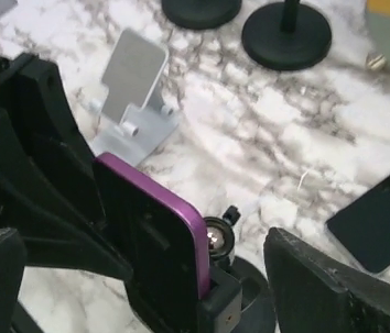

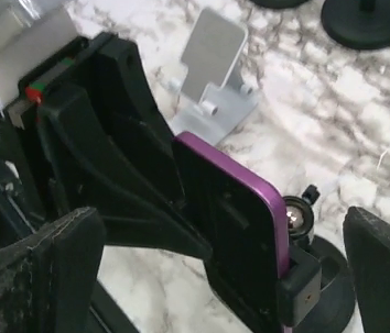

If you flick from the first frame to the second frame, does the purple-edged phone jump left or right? right
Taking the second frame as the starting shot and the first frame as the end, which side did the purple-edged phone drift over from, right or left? right
